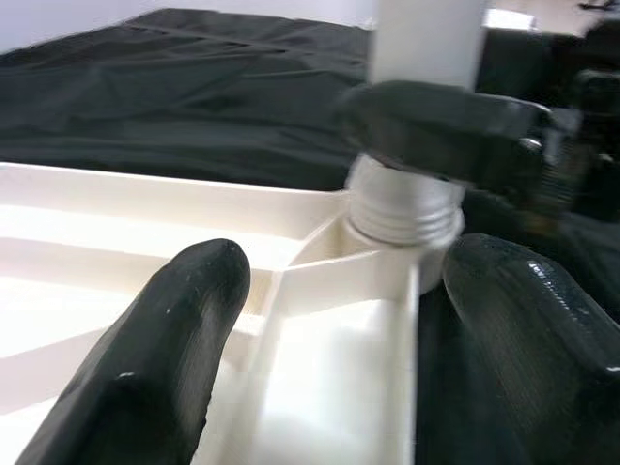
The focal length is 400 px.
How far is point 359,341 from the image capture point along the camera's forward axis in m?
0.16

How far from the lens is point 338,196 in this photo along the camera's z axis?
0.19 metres

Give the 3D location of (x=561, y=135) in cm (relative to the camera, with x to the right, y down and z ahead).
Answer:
(6.9, -2.7, 10.6)

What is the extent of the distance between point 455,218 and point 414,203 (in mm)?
25

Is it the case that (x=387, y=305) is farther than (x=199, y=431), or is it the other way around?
(x=387, y=305)

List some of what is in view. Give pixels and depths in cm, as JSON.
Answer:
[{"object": "ribbed collar", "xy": [406, 205], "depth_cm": 15.8}]

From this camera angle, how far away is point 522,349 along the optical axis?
67mm

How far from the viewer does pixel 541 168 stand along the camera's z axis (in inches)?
4.04

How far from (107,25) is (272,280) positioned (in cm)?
52.6

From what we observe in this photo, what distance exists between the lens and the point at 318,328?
0.16 m

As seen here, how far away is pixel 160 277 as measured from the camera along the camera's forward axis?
7.2 centimetres

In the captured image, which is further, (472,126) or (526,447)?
(472,126)

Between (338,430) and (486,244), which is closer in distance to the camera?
(486,244)

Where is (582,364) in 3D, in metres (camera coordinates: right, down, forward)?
(0.039, 0.019, 0.056)

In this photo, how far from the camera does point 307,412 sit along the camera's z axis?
136 mm

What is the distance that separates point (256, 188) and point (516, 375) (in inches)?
5.85

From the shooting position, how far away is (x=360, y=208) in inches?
6.65

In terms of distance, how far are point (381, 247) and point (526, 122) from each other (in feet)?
0.26
